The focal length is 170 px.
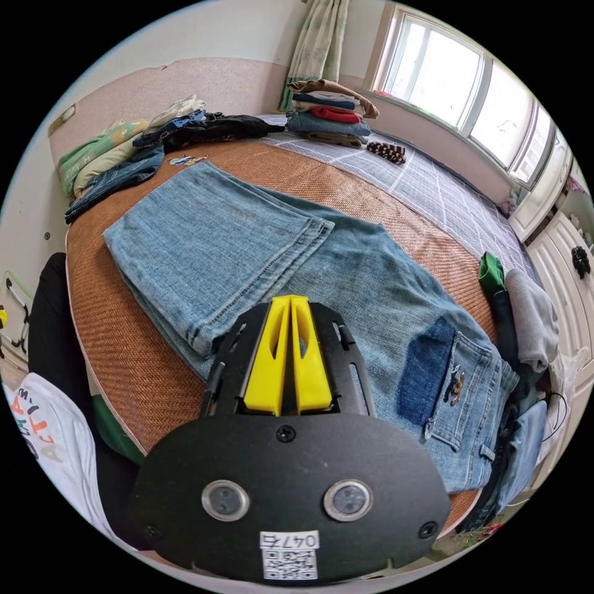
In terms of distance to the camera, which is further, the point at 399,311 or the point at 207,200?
the point at 207,200

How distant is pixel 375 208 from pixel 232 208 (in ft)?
1.431

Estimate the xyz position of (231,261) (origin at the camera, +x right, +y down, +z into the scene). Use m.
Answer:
(-0.115, -0.072, 0.275)

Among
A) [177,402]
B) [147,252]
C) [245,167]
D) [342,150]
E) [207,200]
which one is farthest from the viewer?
[342,150]

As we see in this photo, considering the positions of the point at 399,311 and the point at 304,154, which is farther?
the point at 304,154

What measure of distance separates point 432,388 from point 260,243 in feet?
1.312

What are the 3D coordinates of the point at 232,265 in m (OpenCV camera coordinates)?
(-0.111, -0.064, 0.272)

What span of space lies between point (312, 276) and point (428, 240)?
18.55 inches

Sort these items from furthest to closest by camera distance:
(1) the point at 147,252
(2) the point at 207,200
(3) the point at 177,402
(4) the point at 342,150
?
(4) the point at 342,150
(2) the point at 207,200
(1) the point at 147,252
(3) the point at 177,402

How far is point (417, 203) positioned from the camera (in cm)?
59.6

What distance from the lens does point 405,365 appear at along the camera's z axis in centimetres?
22.7

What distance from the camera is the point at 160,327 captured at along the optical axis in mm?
219

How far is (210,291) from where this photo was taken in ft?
0.797

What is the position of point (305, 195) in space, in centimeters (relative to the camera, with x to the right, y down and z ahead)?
(1.6, -31.4, 45.1)

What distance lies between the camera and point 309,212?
0.368 m

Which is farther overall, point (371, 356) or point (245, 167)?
point (245, 167)

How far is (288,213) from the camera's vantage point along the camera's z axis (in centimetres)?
35.9

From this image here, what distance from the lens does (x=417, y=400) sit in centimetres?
21.5

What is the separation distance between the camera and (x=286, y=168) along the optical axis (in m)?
0.521

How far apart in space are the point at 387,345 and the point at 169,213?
0.516 metres

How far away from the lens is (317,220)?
0.339m

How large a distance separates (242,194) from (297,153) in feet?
1.587

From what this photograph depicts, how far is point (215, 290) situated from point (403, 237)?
512 mm
